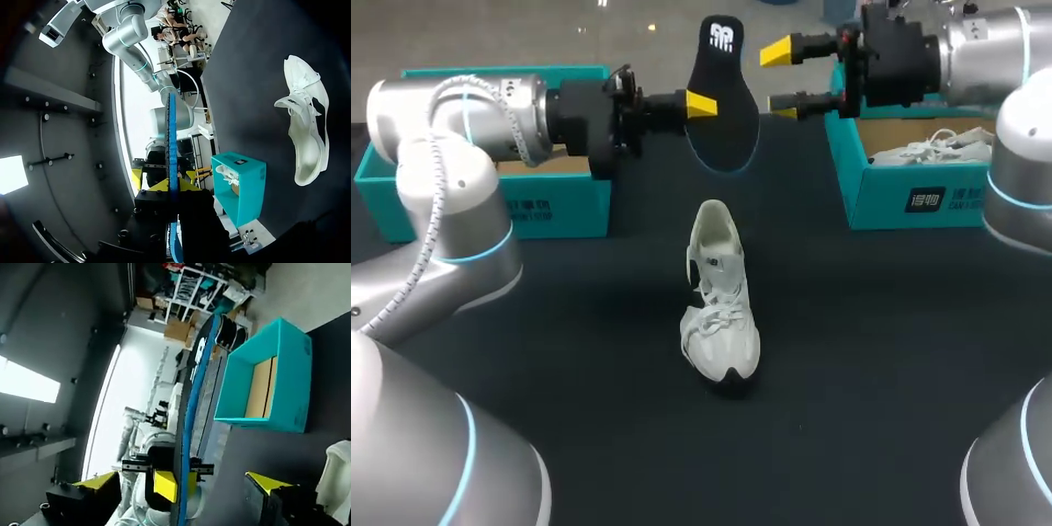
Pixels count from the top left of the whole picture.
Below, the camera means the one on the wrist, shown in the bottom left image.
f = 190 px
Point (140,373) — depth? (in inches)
About 191.4 in.

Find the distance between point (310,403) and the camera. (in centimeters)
Depth: 40.7 cm.

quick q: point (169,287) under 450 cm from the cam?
Yep.

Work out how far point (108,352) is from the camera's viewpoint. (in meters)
About 4.811 m from the camera.

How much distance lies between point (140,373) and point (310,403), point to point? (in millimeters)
About 4679 mm.

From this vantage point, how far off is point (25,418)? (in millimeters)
Roughly 2526 mm from the viewpoint.

